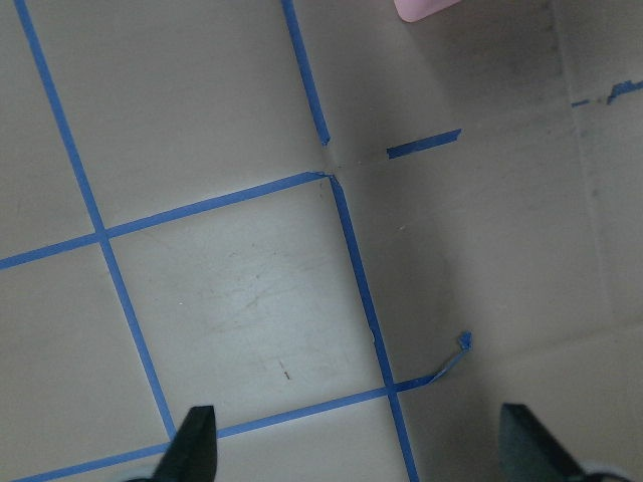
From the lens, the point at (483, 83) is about 444 mm away.
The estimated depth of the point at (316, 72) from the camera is 443 mm.
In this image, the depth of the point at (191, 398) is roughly 498 mm.
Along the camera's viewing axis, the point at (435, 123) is 450 mm out.
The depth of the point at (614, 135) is 451 mm.
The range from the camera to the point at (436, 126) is 451 mm.
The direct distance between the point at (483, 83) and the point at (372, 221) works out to 168 mm.
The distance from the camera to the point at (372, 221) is 466 mm.
